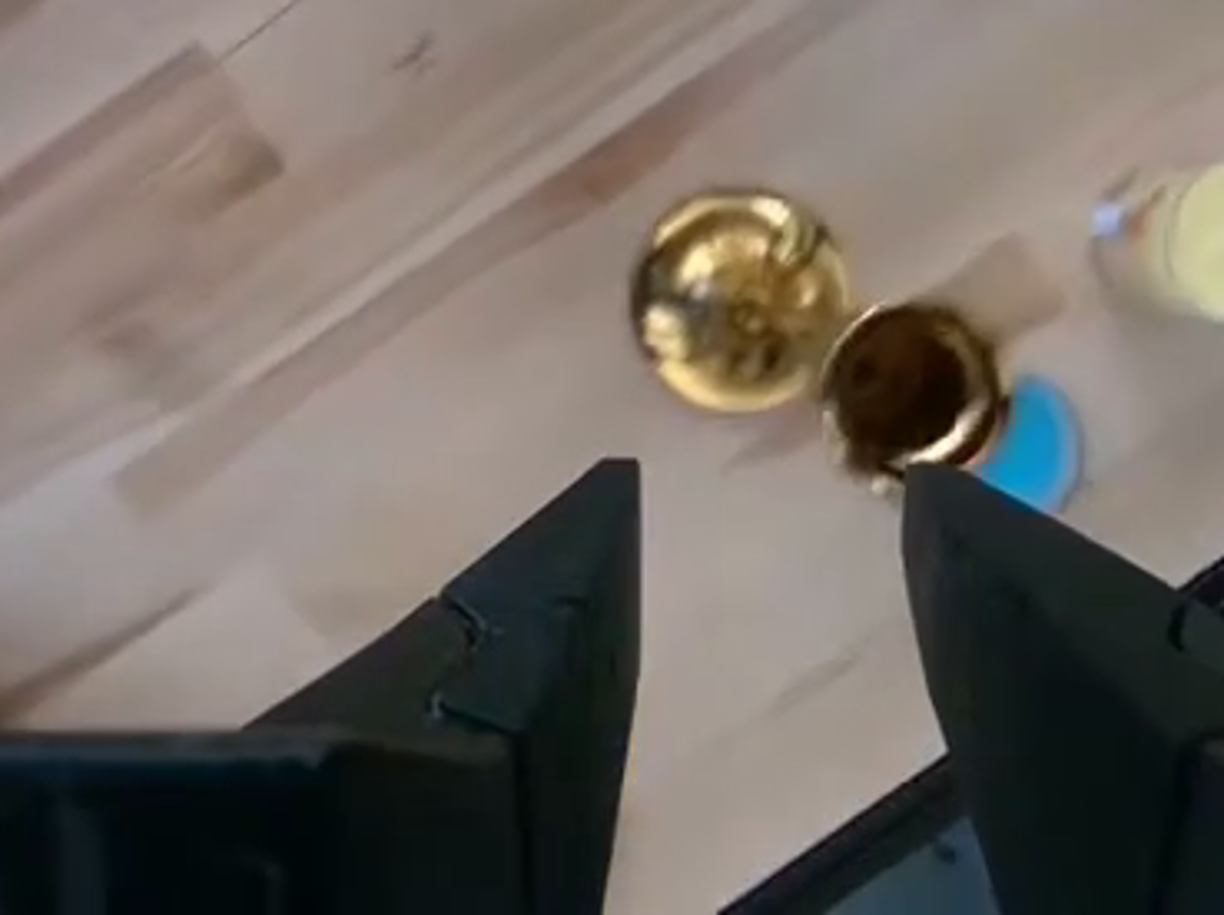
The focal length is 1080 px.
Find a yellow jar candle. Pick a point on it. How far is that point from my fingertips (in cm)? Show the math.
Where the fingertips would meet: at (770, 514), depth ≈ 11.0 cm
Yellow jar candle: at (1205, 230), depth ≈ 30.4 cm
Ahead = object depth − fingertip depth = 30.4 − 11.0 = 19.4 cm
Right of the fingertips ≈ 14.2 cm
Down from the fingertips ≈ -4.6 cm
Distance = √(ahead² + right² + down²) = √(19.4² + 14.2² + (-4.6)²) = 24.5 cm
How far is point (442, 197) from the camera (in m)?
0.318
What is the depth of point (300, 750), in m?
0.035
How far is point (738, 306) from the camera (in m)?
0.322
